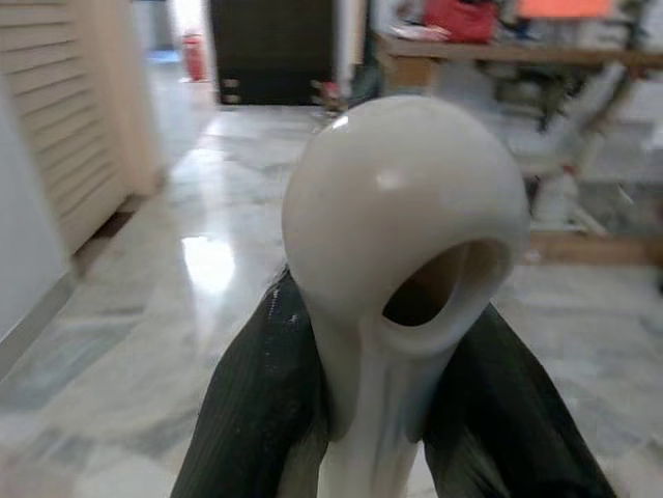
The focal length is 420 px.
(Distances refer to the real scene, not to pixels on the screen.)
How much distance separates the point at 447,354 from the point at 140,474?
100.3 centimetres

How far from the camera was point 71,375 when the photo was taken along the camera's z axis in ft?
3.439

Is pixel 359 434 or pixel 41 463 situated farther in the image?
pixel 41 463

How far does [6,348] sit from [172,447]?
518mm

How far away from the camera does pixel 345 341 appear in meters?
0.059

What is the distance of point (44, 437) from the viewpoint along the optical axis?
0.916 m

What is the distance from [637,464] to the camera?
0.899 metres

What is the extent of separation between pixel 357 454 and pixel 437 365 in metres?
0.029

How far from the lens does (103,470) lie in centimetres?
86.4

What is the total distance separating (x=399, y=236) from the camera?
6.7 centimetres

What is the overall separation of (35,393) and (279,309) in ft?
3.990

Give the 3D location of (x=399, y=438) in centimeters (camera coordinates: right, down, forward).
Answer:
(1.2, 3.5, 7.7)

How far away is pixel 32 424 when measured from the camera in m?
0.938

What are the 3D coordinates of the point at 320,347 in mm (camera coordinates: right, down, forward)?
(-2, 14, 62)

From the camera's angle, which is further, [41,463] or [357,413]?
[41,463]

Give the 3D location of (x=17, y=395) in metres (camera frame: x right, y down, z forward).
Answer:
(-0.754, 0.349, 0.995)

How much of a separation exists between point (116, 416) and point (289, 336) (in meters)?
1.088

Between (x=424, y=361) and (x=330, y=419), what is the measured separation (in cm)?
2.0

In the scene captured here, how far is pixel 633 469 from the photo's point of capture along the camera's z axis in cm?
88.9

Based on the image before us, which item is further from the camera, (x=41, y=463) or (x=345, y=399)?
(x=41, y=463)

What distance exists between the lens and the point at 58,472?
0.859 meters
